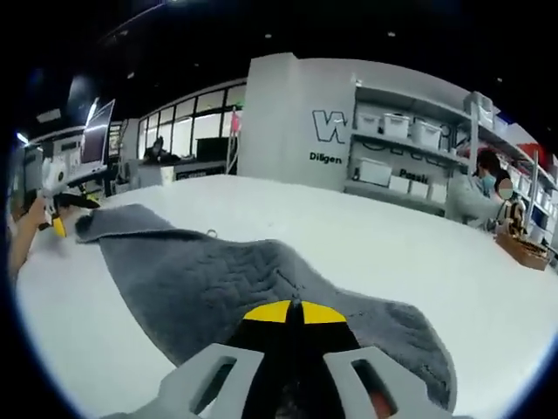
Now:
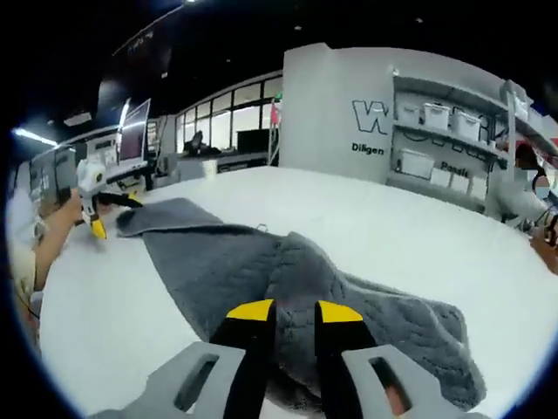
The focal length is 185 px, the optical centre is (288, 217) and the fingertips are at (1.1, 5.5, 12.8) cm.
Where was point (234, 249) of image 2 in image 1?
[184, 254]
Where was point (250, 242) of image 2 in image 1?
[200, 247]
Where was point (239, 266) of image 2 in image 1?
[188, 271]
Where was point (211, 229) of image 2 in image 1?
[163, 234]
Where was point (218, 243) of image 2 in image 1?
[169, 249]
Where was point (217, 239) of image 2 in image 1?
[168, 245]
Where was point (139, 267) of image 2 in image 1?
[95, 272]
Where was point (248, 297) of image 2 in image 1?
[197, 301]
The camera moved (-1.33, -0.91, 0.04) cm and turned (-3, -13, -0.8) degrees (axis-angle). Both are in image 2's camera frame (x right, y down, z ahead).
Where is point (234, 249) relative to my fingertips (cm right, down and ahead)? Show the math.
Match in image 1: (184, 254)
Lens distortion: too large to triangulate
Depth by eye ≈ 26.7 cm
Right of the camera ≈ -8.1 cm
Down from the camera ≈ 4.7 cm
From the fingertips = (right, down, depth) − fingertips = (-8.1, 4.7, 26.7) − (1.1, 5.5, 12.8) = (-9.2, -0.8, 13.9) cm
Between the fingers? no
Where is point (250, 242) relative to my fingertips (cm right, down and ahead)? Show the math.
Match in image 1: (200, 247)
Lens distortion: small
Corrected for the turn = (200, 247) rotated by (3, 13, 0.8) degrees = (247, 234)
Parallax in y = 234 − 242 = -8 px, too small to triangulate
Depth by eye ≈ 28.3 cm
Right of the camera = (x − centre x) × depth / focal length = (250 − 288) × 28.3 / 185 = -5.8 cm
Down from the camera = (y − centre y) × depth / focal length = (242 − 217) × 28.3 / 185 = 3.8 cm
From the fingertips = (right, down, depth) − fingertips = (-5.8, 3.8, 28.3) − (1.1, 5.5, 12.8) = (-6.9, -1.7, 15.5) cm
Between the fingers? no
